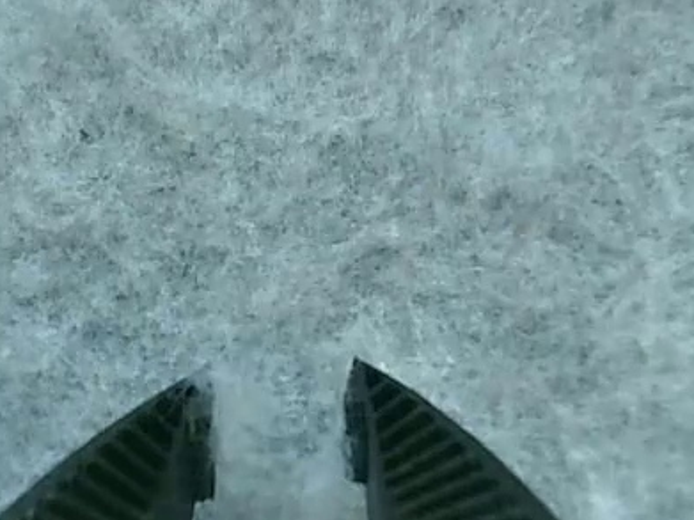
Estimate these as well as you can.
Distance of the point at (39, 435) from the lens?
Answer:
130 mm or so.
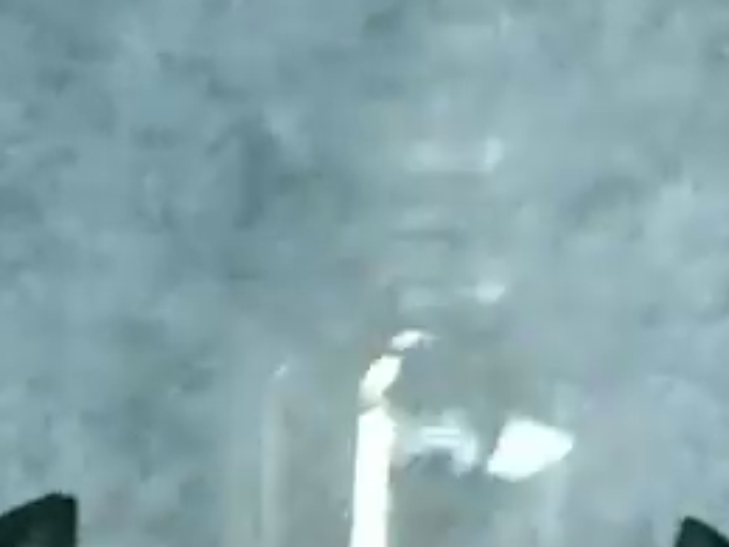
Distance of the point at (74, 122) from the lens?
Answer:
130 mm or so.
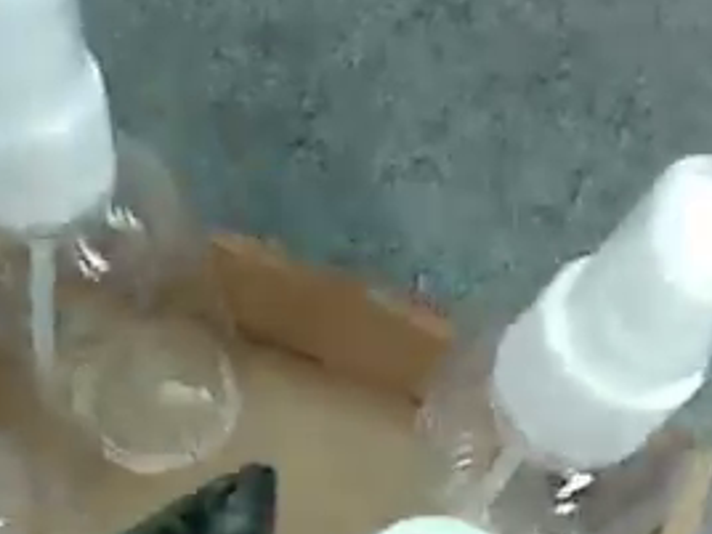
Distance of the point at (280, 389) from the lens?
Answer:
272 mm or so.
